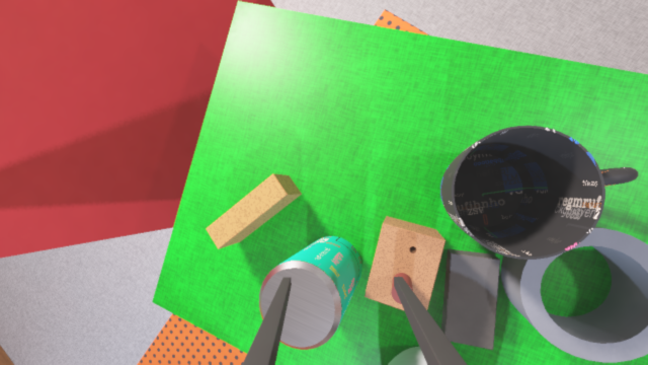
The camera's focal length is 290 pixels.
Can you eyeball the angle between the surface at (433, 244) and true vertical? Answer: Approximately 89 degrees.
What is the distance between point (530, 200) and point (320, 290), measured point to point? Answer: Approximately 212 mm.
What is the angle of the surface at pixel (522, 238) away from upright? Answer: Approximately 2 degrees.
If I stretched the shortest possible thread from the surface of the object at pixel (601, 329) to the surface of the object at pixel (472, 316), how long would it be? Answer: Approximately 8 mm.
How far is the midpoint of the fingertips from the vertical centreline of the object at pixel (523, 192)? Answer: Approximately 123 mm.
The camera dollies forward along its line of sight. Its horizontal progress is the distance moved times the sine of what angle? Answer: Approximately 15 degrees.
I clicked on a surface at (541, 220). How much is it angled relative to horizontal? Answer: Approximately 87 degrees.
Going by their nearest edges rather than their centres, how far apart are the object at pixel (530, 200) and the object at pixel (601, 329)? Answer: Approximately 12 mm.
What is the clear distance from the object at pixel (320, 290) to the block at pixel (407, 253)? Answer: Approximately 11 mm.
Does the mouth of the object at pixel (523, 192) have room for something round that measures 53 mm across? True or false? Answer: True.
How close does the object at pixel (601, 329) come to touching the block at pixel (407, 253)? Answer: Approximately 67 mm.
